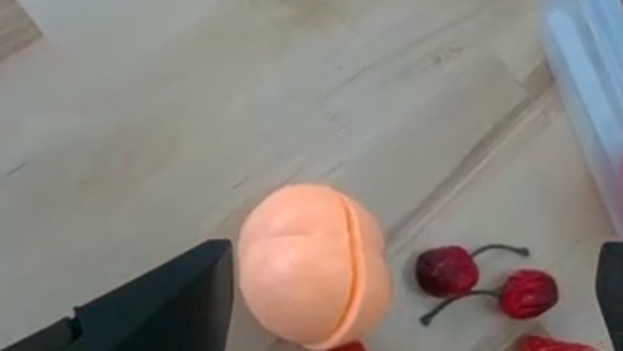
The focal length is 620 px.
Say how far pixel (x=570, y=289) is from the peach-coloured fruit located at (x=311, y=264). Tell me briefly.
=> Measured in 3D, the distance from pixel (x=570, y=289) to the peach-coloured fruit located at (x=311, y=264) is 5.0 inches.
How far is the peach-coloured fruit located at (x=311, y=264) from me, looking through this camera? Tell me briefly.
=> The depth of the peach-coloured fruit located at (x=311, y=264) is 7.6 inches.
What's the length of the vector from pixel (x=169, y=312) to pixel (x=142, y=160)? Tell me briefly.
=> In the real scene, pixel (x=169, y=312) and pixel (x=142, y=160) are separated by 6.2 inches, point to point.
How far is pixel (x=105, y=207) from where the picture was taken? Tell me briefly.
=> Measured from the camera, pixel (x=105, y=207) is 9.0 inches away.
what is distance of pixel (x=570, y=289) to the camera
Tell me briefly.
=> Measured from the camera, pixel (x=570, y=289) is 10.0 inches away.
Which has the lower depth value, pixel (x=142, y=160) or pixel (x=169, y=312)? Tell me briefly.
=> Comparing pixel (x=142, y=160) with pixel (x=169, y=312), the nearer to the camera is pixel (x=169, y=312).
What's the z-distance of pixel (x=281, y=183) from the camera? Tell me briefly.
=> From where the picture was taken, pixel (x=281, y=183) is about 9.4 inches away.
